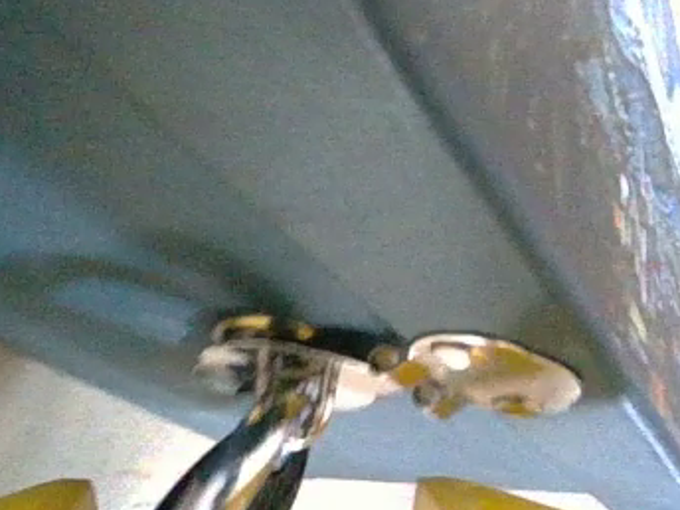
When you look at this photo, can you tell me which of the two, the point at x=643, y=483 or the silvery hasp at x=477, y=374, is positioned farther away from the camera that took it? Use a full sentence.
Given the point at x=643, y=483 and the silvery hasp at x=477, y=374, the farther one from the lens is the point at x=643, y=483.
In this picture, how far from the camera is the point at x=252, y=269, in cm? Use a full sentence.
Seen from the camera, the point at x=252, y=269 lies at a depth of 6.0 centimeters.
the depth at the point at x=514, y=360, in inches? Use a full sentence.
The estimated depth of the point at x=514, y=360 from the camera is 2.6 inches.
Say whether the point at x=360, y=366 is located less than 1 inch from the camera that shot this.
No
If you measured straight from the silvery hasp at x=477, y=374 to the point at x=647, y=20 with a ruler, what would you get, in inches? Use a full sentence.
The distance of the silvery hasp at x=477, y=374 from the point at x=647, y=20 is about 2.5 inches.
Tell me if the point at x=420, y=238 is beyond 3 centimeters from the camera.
Yes
